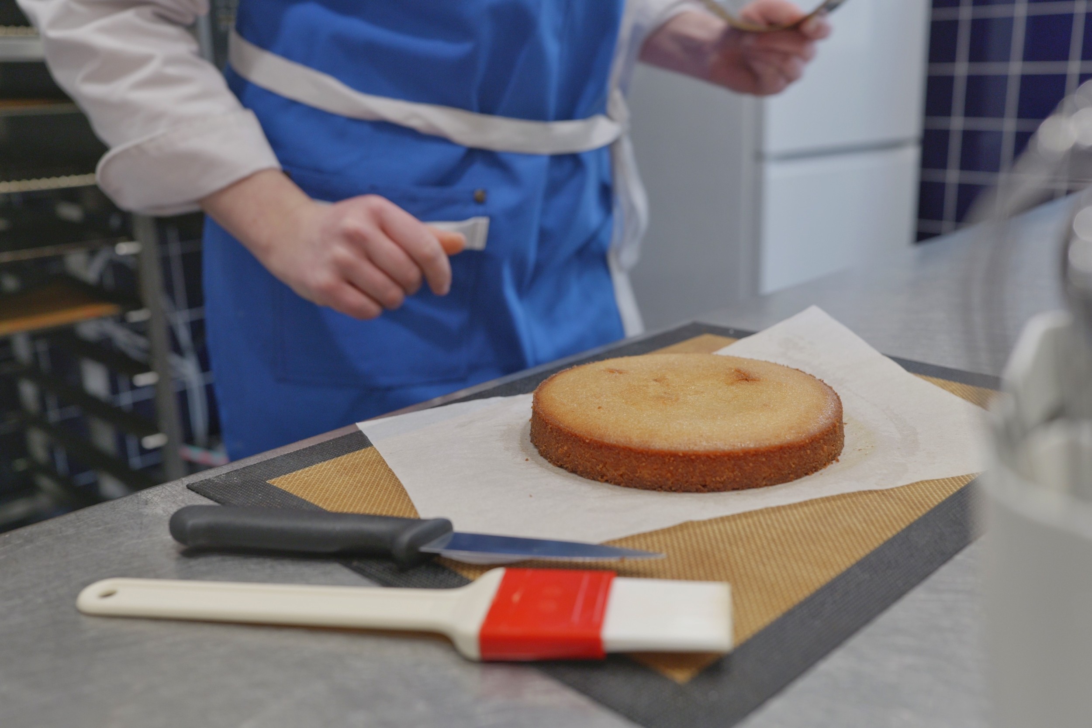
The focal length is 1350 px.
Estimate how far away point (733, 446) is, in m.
0.663
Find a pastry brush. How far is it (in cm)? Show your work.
Location: (459, 612)
Edges: (77, 602), (726, 618)
Apparent size = sqrt((726 - 77)^2 + (618 - 602)^2) = 649 px
Physical size: about 25.5 cm
Distance from the camera = focal length * physical size / apparent size = 1350 * 25.5 / 649 = 53.0 cm
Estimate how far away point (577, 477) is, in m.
0.686
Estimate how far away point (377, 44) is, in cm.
92.2
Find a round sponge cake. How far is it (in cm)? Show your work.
Location: (688, 421)
Edges: (531, 419), (841, 426)
Apparent size = sqrt((841 - 531)^2 + (426 - 419)^2) = 310 px
Physical size: about 16.0 cm
Distance from the camera = focal length * physical size / apparent size = 1350 * 16.0 / 310 = 69.7 cm
